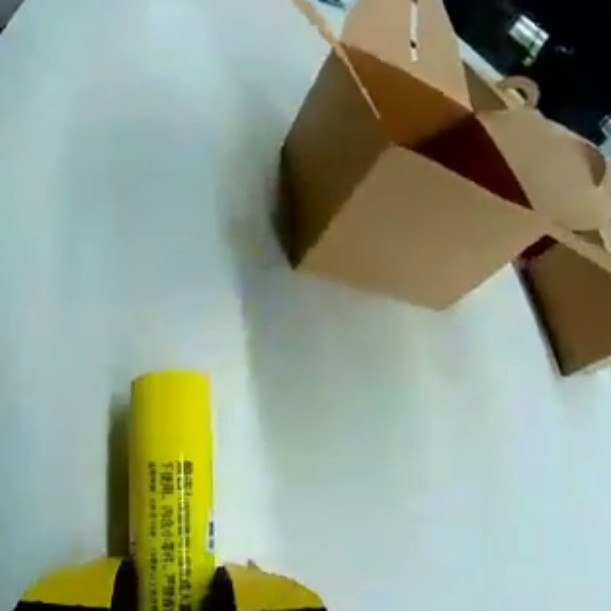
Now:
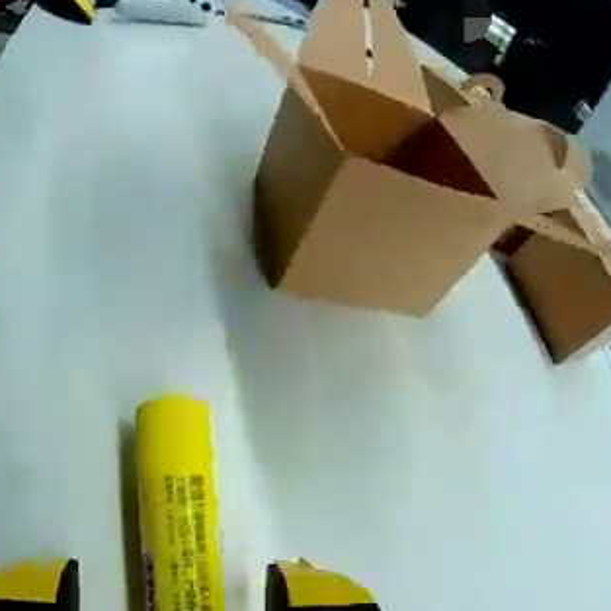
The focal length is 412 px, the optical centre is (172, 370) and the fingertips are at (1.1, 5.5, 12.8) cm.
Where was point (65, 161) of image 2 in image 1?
[82, 115]
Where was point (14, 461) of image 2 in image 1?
[5, 429]
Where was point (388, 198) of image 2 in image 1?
[425, 191]
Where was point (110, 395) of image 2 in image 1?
[112, 364]
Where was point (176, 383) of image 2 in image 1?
[180, 357]
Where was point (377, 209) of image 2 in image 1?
[412, 200]
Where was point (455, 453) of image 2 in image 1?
[460, 458]
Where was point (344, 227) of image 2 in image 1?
[375, 213]
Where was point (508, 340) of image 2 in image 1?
[522, 347]
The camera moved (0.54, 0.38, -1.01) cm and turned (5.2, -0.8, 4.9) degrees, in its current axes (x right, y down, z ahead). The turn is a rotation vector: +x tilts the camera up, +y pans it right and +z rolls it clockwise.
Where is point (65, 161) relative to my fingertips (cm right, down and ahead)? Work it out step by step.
Match in image 1: (82, 115)
Lens distortion: too large to triangulate
Estimated depth: about 22.4 cm
Right of the camera: about -6.6 cm
Down from the camera: about -12.9 cm
From the fingertips = (right, down, depth) - fingertips = (-6.6, -12.9, 22.4) - (1.1, 5.5, 12.8) = (-7.7, -18.4, 9.6) cm
Would closing now pinch that exact spot? no
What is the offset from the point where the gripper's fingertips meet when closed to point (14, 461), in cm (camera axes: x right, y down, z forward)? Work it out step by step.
Match in image 1: (5, 429)
Lens distortion: too large to triangulate
Estimated depth: about 14.3 cm
Right of the camera: about -5.9 cm
Down from the camera: about 3.4 cm
From the fingertips = (right, down, depth) - fingertips = (-5.9, 3.4, 14.3) - (1.1, 5.5, 12.8) = (-7.0, -2.1, 1.5) cm
Would closing now pinch that exact spot? no
